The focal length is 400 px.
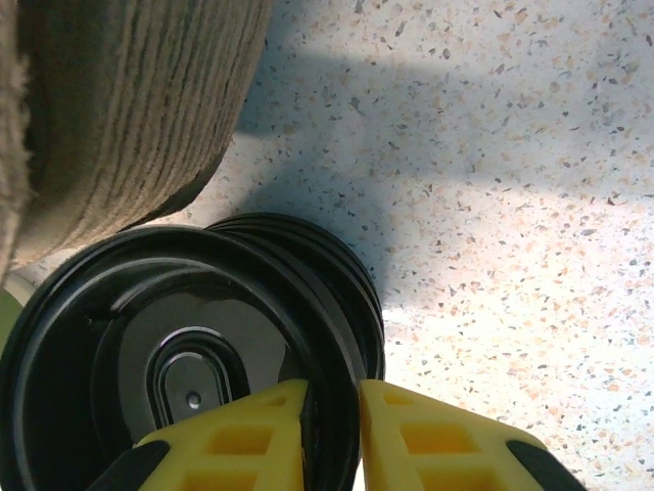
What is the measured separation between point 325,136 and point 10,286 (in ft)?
0.550

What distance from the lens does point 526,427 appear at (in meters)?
0.176

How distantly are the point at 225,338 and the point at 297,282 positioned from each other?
38 mm

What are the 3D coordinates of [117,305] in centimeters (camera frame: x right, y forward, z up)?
(-5.9, 11.2, -1.6)

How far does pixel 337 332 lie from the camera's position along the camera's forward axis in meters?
0.087

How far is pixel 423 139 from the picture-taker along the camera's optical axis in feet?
0.482

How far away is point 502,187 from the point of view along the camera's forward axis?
14.7 centimetres

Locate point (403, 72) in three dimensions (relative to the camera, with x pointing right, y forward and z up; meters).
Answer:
(0.026, 0.141, 0.063)

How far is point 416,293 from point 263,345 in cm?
7.7

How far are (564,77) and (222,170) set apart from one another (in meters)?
0.129

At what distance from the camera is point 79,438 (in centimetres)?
11.1

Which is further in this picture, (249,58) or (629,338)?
(629,338)

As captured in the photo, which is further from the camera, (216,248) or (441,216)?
(441,216)

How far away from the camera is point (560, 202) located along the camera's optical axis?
5.74 inches

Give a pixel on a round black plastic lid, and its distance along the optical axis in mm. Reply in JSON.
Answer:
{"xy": [112, 306], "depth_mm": 111}

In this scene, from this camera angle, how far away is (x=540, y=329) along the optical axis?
161mm

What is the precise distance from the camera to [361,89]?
0.145m

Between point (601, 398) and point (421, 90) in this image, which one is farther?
point (601, 398)
